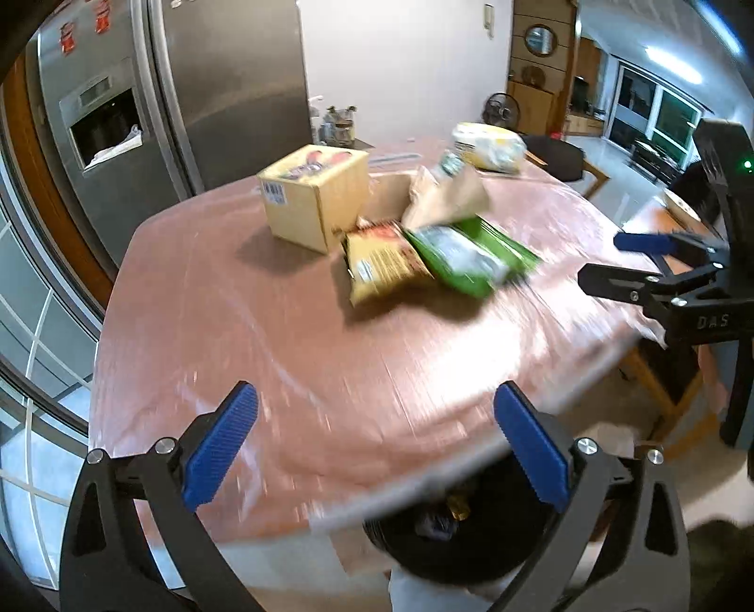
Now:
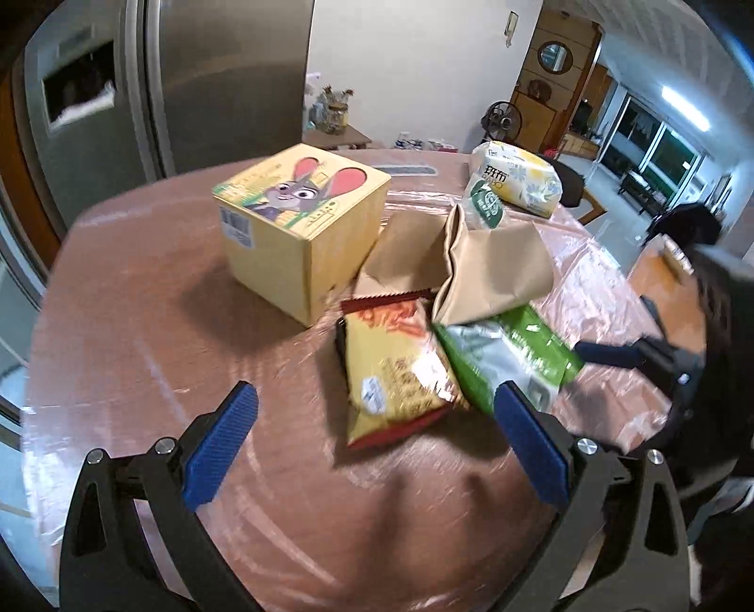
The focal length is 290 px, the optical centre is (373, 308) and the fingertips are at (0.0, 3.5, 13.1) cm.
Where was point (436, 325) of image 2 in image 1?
[406, 231]
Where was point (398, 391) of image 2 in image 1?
[382, 267]
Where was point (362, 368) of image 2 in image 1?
[356, 258]
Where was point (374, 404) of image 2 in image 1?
[365, 274]
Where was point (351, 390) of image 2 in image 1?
[350, 269]
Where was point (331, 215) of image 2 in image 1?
[330, 174]
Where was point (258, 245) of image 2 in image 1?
[288, 200]
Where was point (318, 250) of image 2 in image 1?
[325, 193]
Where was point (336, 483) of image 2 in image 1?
[345, 336]
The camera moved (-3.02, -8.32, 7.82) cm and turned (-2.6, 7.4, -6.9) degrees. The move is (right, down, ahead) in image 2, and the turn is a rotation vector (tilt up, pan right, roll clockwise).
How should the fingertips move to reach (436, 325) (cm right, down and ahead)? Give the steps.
In image 1: (406, 231)
Lens distortion: small
Corrected for the turn = (406, 231) rotated by (2.6, -7.4, 6.9) degrees = (379, 220)
Shift in y = 220 − 325 = -105 px
Pixels from centre = 220 − 308 = -88 px
Depth = (focal length × move down − pixels from centre × move ahead) / shift = (290 × (-8.32) − (-88) × 7.82) / (-105) = (-2412.8 − (-688.16)) / (-105) = -1724.64 / (-105) = 16.4 cm
Right of the camera = (x − centre x) × depth / focal length = (436 − 373) × 16.4 / 290 = 3.6 cm
Down from the camera = (y − centre y) × depth / focal length = (325 − 308) × 16.4 / 290 = 1.0 cm
From the fingertips = (right, down, depth) − fingertips = (3.6, 1.0, 16.4) − (0.0, 3.5, 13.1) = (3.6, -2.5, 3.3) cm
Between the fingers? no
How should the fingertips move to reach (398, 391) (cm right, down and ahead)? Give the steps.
In image 1: (382, 267)
Lens distortion: small
Corrected for the turn = (382, 267) rotated by (2.6, -7.4, 6.9) degrees = (350, 252)
Shift in y = 252 − 391 = -139 px
Pixels from centre = 252 − 308 = -56 px
Depth = (focal length × move down − pixels from centre × move ahead) / shift = (290 × (-8.32) − (-56) × 7.82) / (-139) = (-2412.8 − (-437.92)) / (-139) = -1974.88 / (-139) = 14.2 cm
Right of the camera = (x − centre x) × depth / focal length = (398 − 373) × 14.2 / 290 = 1.2 cm
Down from the camera = (y − centre y) × depth / focal length = (391 − 308) × 14.2 / 290 = 4.1 cm
From the fingertips = (right, down, depth) − fingertips = (1.2, 4.1, 14.2) − (0.0, 3.5, 13.1) = (1.2, 0.6, 1.1) cm
Between the fingers? maybe
